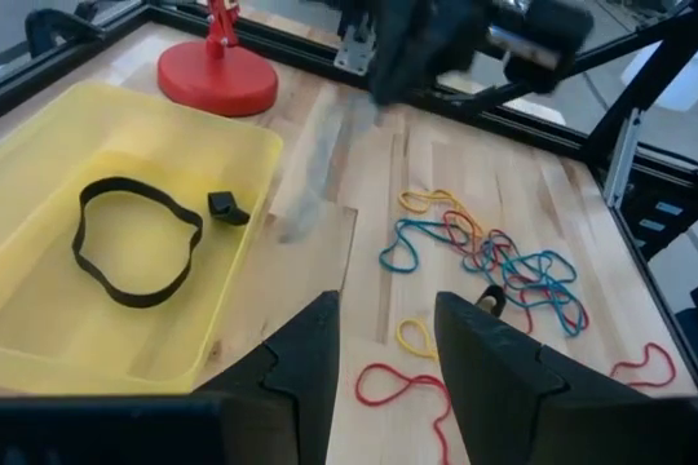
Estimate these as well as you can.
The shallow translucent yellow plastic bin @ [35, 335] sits 0.278 m from the gripper's fingertips.
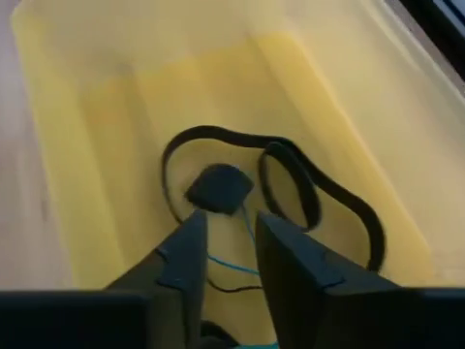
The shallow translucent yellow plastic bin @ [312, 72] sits 0.167 m from the gripper's fingertips.
